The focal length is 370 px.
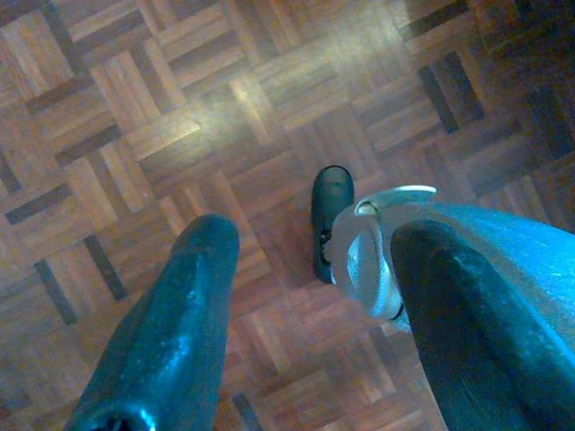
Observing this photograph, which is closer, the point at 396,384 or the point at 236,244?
the point at 236,244

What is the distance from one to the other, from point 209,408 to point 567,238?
160 millimetres

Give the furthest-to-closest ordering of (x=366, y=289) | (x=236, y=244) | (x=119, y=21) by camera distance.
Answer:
(x=119, y=21) → (x=366, y=289) → (x=236, y=244)

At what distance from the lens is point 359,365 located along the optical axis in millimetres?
669

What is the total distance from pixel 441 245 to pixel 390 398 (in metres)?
0.701

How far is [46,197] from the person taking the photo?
25.77 inches

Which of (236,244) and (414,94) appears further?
(414,94)

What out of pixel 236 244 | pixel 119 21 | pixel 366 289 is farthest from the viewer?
pixel 119 21

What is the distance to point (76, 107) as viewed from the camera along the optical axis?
639 mm

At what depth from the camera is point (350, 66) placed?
63.0cm

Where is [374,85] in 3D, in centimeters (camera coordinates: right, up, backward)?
(15.1, 22.7, -63.2)

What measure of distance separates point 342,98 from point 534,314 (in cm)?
61.7

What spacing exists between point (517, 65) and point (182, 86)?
1.942 feet

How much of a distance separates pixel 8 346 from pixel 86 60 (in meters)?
0.544

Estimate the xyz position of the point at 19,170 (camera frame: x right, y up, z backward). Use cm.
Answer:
(-48.5, 8.1, -64.9)

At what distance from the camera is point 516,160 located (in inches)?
25.16

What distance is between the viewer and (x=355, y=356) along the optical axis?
26.29 inches

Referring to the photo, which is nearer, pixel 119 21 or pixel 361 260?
pixel 361 260

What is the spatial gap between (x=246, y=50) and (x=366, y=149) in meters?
0.271

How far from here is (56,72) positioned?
2.083ft

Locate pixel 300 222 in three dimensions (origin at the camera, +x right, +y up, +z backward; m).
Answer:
(0.022, -0.013, -0.651)

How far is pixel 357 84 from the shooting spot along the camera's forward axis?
2.074 ft

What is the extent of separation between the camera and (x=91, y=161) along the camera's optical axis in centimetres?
64.8
